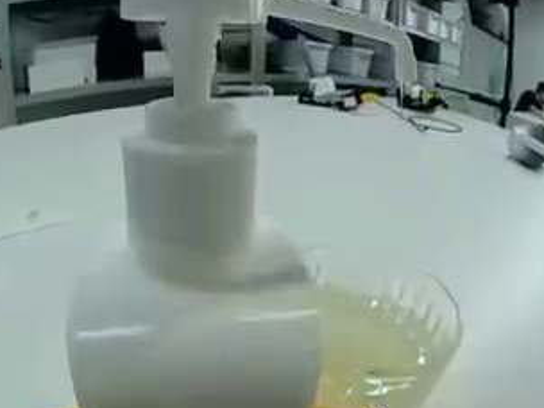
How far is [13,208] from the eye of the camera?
37.2 cm

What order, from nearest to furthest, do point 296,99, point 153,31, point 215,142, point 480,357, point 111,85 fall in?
point 215,142, point 480,357, point 296,99, point 111,85, point 153,31

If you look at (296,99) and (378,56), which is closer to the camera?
(296,99)

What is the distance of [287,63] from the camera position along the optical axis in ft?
8.701

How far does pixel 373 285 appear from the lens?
0.999ft

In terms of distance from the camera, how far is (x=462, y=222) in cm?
44.8

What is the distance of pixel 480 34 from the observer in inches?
139.00

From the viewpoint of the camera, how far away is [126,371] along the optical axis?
0.068 metres

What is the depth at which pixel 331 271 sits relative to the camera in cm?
31.8

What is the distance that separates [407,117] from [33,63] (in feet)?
6.037

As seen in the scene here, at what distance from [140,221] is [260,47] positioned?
8.004 feet

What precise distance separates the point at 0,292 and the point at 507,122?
1.991 meters

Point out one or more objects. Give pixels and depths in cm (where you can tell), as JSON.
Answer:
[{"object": "clear cup", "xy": [394, 346]}, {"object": "white pump bottle", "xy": [194, 389], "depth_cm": 7.1}]

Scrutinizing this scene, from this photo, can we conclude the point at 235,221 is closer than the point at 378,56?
Yes

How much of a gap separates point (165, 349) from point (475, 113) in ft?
6.523

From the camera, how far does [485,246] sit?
1.297 ft

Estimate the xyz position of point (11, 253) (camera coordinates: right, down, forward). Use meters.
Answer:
(-0.238, 0.041, 0.287)

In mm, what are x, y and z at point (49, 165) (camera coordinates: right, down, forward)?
(-340, -68, 513)
